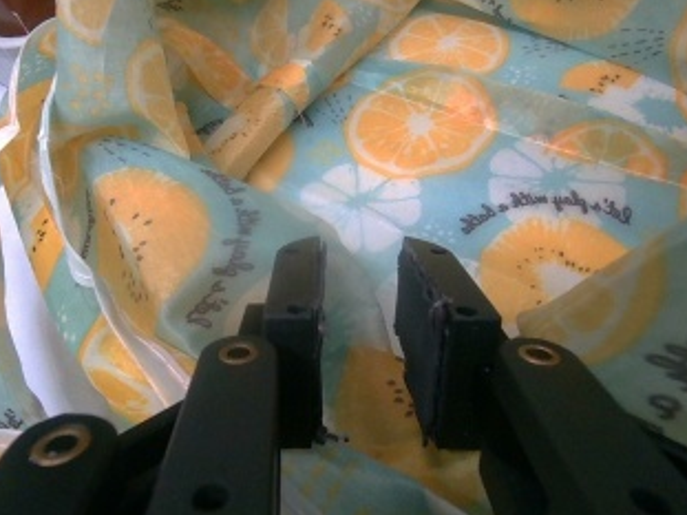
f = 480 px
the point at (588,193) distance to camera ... 155 mm.
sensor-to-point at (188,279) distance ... 100 mm.
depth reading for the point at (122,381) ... 96 mm.
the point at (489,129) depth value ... 174 mm.
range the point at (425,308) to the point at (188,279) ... 49 mm.
